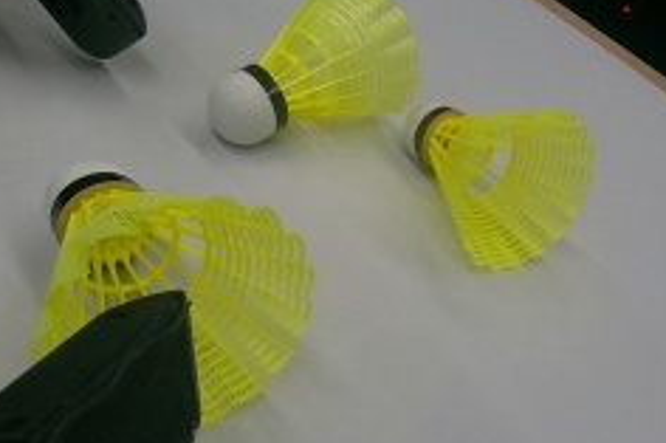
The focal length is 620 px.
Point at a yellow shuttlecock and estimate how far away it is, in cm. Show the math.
Pixel: (337, 69)
Opposite edges: (269, 136), (397, 9)
Span in the image = sqrt((397 - 269)**2 + (136 - 9)**2) = 180 px
Real span ~ 7.3 cm
Depth = focal length * real span / span in the image = 620 * 7.3 / 180 = 25.1 cm
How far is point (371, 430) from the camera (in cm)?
17.4
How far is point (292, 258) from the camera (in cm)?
15.3
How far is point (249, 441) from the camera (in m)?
0.159
